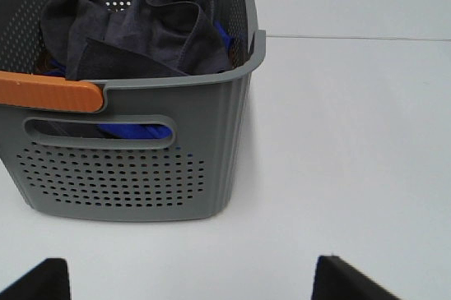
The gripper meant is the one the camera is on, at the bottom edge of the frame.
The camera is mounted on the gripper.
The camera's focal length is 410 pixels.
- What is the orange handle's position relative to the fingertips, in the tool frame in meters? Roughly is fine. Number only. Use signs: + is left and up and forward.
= (0.13, 0.03, 0.19)
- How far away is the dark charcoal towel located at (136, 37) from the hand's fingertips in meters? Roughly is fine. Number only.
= 0.43
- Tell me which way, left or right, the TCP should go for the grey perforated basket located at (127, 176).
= left
